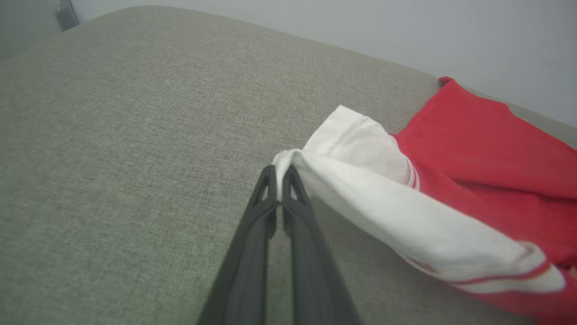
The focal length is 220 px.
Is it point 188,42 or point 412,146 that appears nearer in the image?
point 412,146

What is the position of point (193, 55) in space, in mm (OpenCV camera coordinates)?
(-110, -117, 257)

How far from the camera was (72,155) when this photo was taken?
147mm

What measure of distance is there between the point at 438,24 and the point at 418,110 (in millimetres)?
370

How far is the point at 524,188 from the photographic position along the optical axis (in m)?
0.20

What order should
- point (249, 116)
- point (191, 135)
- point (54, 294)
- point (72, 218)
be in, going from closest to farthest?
point (54, 294), point (72, 218), point (191, 135), point (249, 116)

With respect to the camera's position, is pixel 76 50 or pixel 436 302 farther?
pixel 76 50

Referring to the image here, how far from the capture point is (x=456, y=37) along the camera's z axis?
49.8 centimetres

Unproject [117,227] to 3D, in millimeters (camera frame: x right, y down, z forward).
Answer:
(-99, 42, 126)

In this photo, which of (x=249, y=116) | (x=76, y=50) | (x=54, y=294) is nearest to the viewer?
(x=54, y=294)

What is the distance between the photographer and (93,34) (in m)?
0.26

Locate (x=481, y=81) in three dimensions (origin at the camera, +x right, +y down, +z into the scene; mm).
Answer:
(506, -191, 559)

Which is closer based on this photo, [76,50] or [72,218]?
[72,218]

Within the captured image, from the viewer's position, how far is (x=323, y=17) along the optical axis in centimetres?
51.2

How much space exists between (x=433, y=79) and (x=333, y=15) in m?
0.28

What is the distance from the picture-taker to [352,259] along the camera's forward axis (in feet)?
0.47

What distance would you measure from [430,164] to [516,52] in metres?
0.57

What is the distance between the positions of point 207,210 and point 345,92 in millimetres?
203

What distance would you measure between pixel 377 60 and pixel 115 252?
1.358 ft

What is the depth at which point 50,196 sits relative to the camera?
129 mm

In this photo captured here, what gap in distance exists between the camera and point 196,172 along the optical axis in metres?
0.16

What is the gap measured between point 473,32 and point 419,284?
60.6 centimetres

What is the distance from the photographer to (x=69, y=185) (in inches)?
5.31
